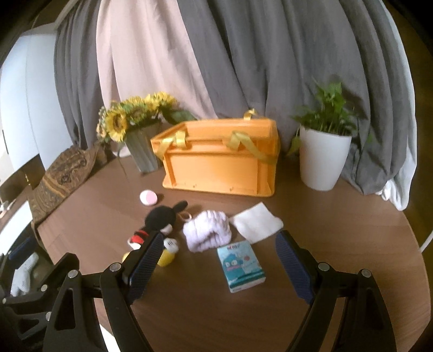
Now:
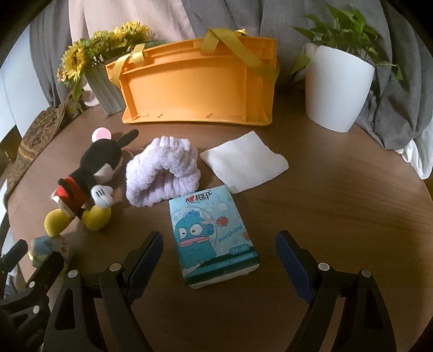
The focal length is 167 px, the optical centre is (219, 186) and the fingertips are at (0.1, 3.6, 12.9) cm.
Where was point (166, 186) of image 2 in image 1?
[212, 240]
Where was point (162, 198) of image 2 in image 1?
[209, 247]
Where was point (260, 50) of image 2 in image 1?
[266, 145]
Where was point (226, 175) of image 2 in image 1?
[245, 233]
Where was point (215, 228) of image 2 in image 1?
[243, 261]
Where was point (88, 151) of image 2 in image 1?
[151, 214]
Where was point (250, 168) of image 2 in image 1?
[260, 227]
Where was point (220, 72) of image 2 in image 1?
[240, 161]
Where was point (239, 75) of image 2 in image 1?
[252, 163]
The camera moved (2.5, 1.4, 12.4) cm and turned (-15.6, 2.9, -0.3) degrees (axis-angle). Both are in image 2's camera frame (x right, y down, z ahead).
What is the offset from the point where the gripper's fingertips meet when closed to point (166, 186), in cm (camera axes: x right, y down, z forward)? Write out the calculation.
Match in image 1: (212, 240)
Lens distortion: small
Corrected for the turn = (212, 240) rotated by (15.6, -2.9, 0.3) degrees = (204, 193)
Shift in x = 204 − 166 = 38 px
Pixels from centre = 204 − 219 = -15 px
Depth = (focal length × move right − pixels from centre × move ahead) ÷ shift = (167 × 2.5 − (-15) × 12.4) ÷ 38 = (417.5 − (-186)) ÷ 38 = 603.5 ÷ 38 = 15.9 cm
Right of the camera ≈ -5.2 cm
Down from the camera ≈ 0.0 cm
Offset = (right, down, depth) − fingertips = (-5.2, 0.0, 15.9) − (0.1, 3.6, 12.9) = (-5.3, -3.6, 3.0) cm
Between the fingers? no
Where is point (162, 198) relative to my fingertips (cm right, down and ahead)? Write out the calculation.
Match in image 1: (209, 247)
Lens distortion: small
Corrected for the turn = (209, 247) rotated by (15.6, -2.9, 0.3) degrees = (201, 199)
Shift in x = 201 − 162 = 39 px
Pixels from centre = 201 − 219 = -18 px
Depth = (focal length × move right − pixels from centre × move ahead) ÷ shift = (167 × 2.5 − (-18) × 12.4) ÷ 39 = (417.5 − (-223.2)) ÷ 39 = 640.7 ÷ 39 = 16.4 cm
Right of the camera ≈ -5.8 cm
Down from the camera ≈ 1.2 cm
Offset = (right, down, depth) − fingertips = (-5.8, 1.2, 16.4) − (0.1, 3.6, 12.9) = (-5.9, -2.4, 3.5) cm
Between the fingers? no
